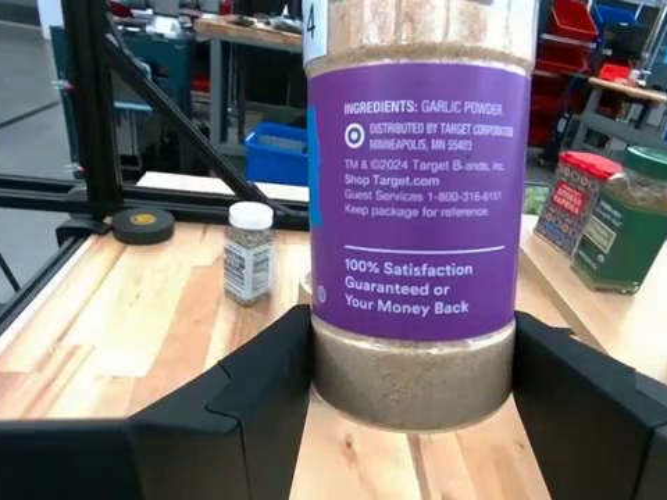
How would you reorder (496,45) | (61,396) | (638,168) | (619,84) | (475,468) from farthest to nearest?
(619,84), (61,396), (475,468), (638,168), (496,45)

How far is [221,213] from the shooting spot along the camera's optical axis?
685 mm

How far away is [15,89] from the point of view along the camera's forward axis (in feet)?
13.862

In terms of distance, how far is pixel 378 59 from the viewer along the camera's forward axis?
0.256ft

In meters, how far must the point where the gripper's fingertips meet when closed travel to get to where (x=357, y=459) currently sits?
0.289

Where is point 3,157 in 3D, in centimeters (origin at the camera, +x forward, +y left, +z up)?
(296.3, 204.6, 57.5)

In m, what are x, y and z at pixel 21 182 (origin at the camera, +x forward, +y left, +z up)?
(0.689, 0.451, 0.098)

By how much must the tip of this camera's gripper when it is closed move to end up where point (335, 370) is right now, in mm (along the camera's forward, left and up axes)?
(-15, 19, -6)

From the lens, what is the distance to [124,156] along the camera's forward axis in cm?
262.8

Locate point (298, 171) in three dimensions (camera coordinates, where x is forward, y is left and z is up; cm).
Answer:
(215.0, 16.2, 37.0)

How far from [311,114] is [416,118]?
0.024m

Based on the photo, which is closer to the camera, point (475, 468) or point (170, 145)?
point (475, 468)

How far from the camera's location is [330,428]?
0.380 meters

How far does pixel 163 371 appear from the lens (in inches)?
16.51

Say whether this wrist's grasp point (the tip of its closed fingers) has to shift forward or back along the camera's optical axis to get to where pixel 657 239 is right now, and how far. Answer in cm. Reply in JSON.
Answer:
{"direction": "forward", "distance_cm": 20.1}

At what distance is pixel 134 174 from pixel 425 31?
2.840 meters

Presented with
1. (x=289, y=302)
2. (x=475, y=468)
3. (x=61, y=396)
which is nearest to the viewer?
(x=475, y=468)

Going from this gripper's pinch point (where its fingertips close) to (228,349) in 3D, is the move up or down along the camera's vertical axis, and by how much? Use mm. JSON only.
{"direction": "down", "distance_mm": 79}

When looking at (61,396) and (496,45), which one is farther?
(61,396)

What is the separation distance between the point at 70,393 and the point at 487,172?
413 mm

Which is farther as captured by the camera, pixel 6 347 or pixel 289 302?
pixel 289 302

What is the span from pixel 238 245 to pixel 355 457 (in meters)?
0.244

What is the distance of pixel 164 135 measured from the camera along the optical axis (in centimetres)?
273.3

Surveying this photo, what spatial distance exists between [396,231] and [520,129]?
0.032 metres

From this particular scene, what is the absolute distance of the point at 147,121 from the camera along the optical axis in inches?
102.86

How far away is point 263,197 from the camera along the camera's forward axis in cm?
67.9
